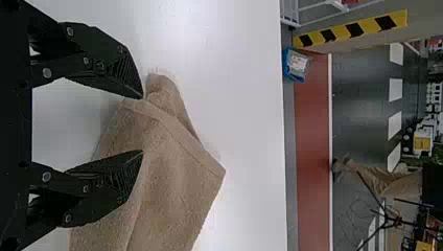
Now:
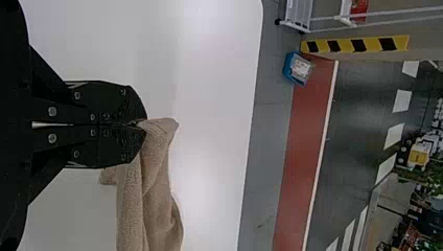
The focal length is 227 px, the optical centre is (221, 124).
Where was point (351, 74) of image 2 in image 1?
[345, 67]
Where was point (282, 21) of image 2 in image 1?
hidden
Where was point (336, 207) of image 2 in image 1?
[355, 207]
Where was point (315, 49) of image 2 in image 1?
[308, 42]
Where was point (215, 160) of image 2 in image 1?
[246, 153]
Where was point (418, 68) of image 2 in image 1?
[403, 56]
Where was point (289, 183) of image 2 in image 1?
[305, 188]
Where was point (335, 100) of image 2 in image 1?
[335, 94]
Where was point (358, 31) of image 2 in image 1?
[352, 15]
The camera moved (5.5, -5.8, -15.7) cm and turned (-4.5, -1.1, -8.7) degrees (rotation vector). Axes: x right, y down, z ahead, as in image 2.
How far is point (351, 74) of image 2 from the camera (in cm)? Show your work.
Match in image 1: (345, 67)
Lens distortion: small
With the camera's turn undone = (345, 67) rotated by (4.5, 1.1, 8.7) degrees = (362, 68)
Parallax in x = 362 − 351 = 11 px
Pixels from centre = 362 − 221 = 141 px
Depth = (focal length × move right − pixels from centre × move ahead) ÷ parallax = (227 × 5.5 − 141 × (-15.7)) ÷ 11 = (1248.5 − (-2213.7)) ÷ 11 = 3462.2 ÷ 11 = 314.7 cm
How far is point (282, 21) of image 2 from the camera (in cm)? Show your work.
Match in image 1: hidden, so can't triangulate
Estimated depth ≈ 174.9 cm
